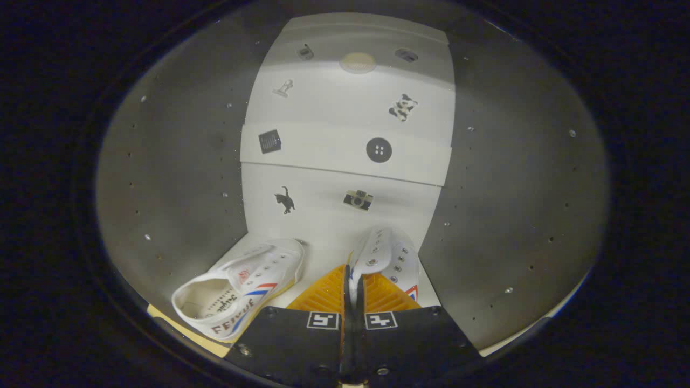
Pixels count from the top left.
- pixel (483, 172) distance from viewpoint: 6.4 inches
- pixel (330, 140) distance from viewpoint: 9.8 inches
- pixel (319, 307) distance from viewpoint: 3.3 inches
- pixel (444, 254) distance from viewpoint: 8.6 inches
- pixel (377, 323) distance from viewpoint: 2.4 inches
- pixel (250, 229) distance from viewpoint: 12.2 inches
